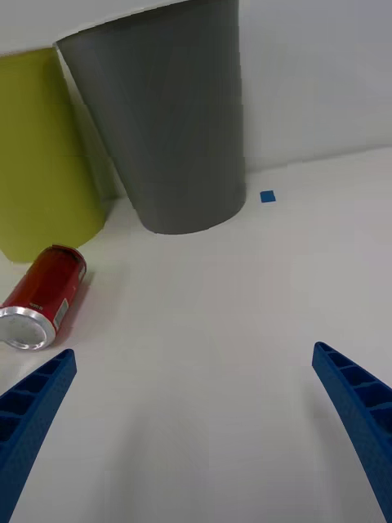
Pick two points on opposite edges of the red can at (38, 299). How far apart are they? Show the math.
True size ≈ 11.1 cm
Endpoints: (15, 347), (64, 247)
Size in the image = sqrt((64 - 15)^2 + (347 - 247)^2) = 111 px
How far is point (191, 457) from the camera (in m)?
0.188
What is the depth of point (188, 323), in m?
0.280
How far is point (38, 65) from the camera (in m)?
0.342
